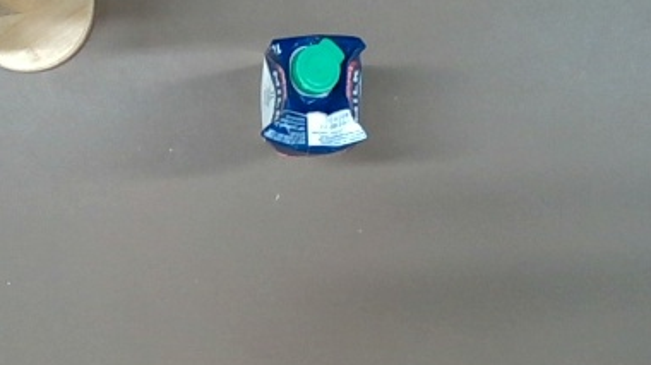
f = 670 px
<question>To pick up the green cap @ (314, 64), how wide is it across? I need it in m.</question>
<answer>0.032 m</answer>
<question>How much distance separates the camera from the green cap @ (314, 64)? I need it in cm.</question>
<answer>41.2 cm</answer>
